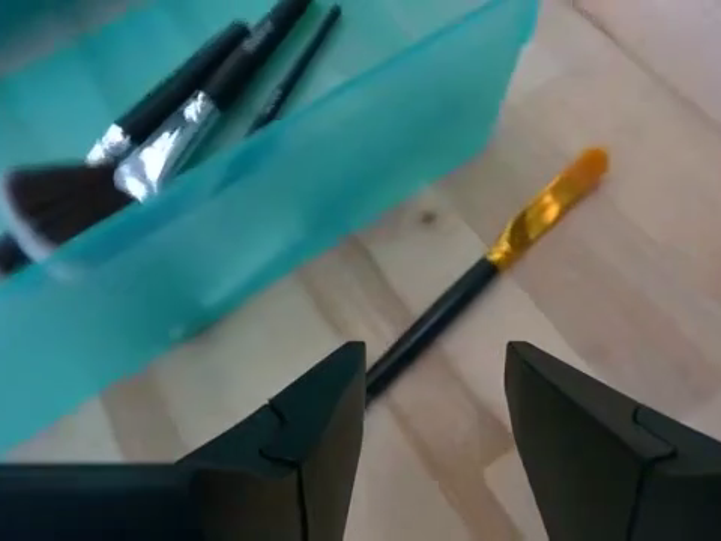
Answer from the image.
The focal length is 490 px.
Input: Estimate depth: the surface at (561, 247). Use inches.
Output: 6.0 inches
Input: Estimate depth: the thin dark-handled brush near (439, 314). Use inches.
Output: 5.9 inches
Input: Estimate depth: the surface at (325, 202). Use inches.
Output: 5.7 inches
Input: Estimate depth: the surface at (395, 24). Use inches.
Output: 7.9 inches
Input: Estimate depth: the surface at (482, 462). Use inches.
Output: 5.2 inches
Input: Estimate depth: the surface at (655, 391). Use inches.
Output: 5.1 inches
